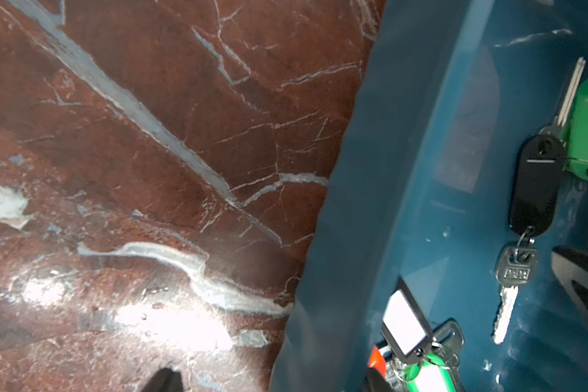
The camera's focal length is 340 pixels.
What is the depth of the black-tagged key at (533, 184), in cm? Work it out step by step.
Physical size ≈ 2.3 cm
Edges: (514, 180), (558, 190)
Size in pixels = √((558 − 514)² + (190 − 180)²) = 45 px
Depth = focal length × physical size / size in pixels = 340 × 2.3 / 45 = 17.4 cm
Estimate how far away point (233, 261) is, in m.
0.139
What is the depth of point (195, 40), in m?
0.119
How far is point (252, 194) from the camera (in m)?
0.135
